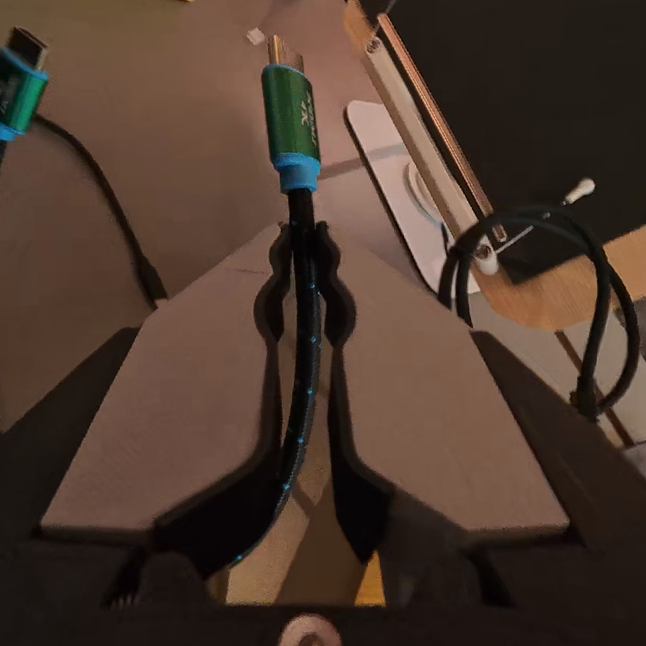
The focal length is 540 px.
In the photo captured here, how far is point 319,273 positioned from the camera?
0.427 ft

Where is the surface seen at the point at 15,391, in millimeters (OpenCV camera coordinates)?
(-149, 31, 261)

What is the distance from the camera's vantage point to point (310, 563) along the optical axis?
32.6 centimetres

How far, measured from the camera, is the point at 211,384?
8.5 centimetres

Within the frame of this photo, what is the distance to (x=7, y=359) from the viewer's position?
0.863ft

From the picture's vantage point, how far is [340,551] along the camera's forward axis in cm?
34.1

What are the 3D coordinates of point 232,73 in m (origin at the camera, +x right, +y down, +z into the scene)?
(-0.079, -0.219, 0.448)

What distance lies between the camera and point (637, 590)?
0.204ft

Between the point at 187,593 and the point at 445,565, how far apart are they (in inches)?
1.11

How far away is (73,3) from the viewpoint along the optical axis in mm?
370

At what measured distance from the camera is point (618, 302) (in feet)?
1.31

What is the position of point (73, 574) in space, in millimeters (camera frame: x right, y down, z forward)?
(-28, 27, 61)

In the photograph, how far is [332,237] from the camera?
123 mm
